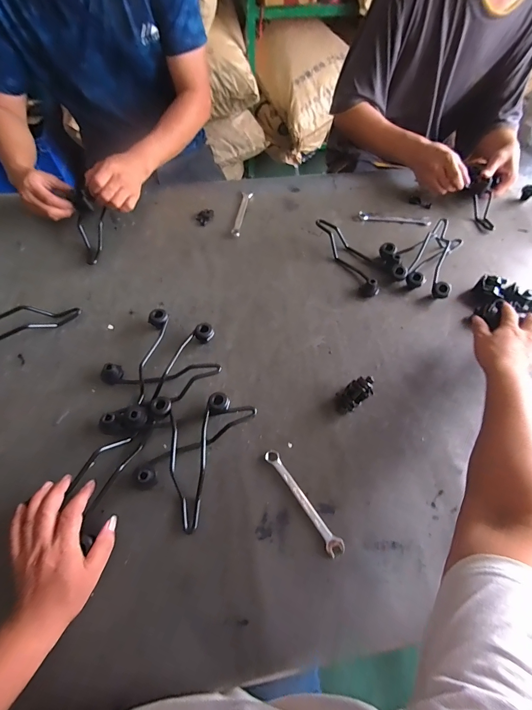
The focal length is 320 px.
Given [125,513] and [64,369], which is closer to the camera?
[125,513]

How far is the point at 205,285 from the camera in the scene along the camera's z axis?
65.5 centimetres

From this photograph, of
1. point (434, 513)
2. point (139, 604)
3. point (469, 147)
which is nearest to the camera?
point (139, 604)

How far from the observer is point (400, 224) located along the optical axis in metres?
0.749

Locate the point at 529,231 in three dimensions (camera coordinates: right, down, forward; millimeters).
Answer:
(599, -281, 735)

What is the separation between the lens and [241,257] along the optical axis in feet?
2.257

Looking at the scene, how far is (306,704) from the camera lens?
28.4 centimetres

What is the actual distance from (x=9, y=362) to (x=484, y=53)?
1.220 metres

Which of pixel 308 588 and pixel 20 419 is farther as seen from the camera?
pixel 20 419

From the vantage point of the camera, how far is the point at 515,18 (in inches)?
28.16

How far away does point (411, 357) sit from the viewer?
1.914 ft

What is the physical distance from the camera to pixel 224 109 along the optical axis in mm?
1438

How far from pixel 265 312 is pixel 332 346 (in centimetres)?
14.4

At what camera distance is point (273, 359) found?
1.899 feet

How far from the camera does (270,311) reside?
62.4cm

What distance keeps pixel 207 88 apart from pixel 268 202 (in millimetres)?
285

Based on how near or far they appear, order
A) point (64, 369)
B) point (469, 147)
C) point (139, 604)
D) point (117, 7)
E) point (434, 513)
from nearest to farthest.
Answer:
point (139, 604) → point (434, 513) → point (64, 369) → point (117, 7) → point (469, 147)

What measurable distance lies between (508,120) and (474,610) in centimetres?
113.1

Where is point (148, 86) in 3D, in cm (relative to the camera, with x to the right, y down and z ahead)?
(-27.0, -61.8, 74.2)

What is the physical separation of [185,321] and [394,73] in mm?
785

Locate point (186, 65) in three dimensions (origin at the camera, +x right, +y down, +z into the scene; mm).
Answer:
(-172, -623, 695)

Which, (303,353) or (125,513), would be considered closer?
(125,513)

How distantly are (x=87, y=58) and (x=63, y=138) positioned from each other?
1.088 meters
